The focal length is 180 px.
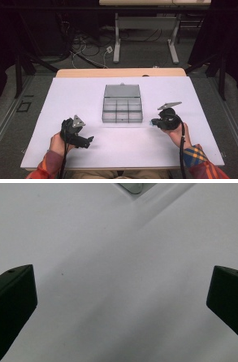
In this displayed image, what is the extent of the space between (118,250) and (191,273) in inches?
2.38

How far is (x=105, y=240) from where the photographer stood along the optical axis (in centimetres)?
15.1

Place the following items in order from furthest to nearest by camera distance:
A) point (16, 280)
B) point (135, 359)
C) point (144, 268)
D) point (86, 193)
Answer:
point (86, 193)
point (144, 268)
point (135, 359)
point (16, 280)

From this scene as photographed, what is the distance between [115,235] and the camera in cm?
15.2

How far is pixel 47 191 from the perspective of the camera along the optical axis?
0.17 m

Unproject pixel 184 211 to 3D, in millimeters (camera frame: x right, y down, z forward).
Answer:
(58, -53, 157)

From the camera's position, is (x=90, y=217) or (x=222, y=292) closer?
(x=222, y=292)

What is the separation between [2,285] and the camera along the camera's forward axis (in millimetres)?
65

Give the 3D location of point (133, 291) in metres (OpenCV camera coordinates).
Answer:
(0.011, 0.015, 0.136)

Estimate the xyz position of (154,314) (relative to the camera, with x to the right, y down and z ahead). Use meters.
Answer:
(0.025, 0.030, 0.131)

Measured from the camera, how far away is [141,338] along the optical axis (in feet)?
0.41

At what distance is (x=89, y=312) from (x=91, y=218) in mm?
84

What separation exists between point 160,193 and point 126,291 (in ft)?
0.32

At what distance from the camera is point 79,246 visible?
0.494 ft

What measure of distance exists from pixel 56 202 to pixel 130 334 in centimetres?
13.7

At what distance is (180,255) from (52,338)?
11.7 cm

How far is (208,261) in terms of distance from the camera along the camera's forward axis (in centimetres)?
14.2

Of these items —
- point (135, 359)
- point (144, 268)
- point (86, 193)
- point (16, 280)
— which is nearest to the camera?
point (16, 280)

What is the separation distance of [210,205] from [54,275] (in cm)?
14.8

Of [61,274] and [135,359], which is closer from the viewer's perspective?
[135,359]

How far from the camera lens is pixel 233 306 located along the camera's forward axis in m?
0.08

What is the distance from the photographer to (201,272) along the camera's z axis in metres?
0.14
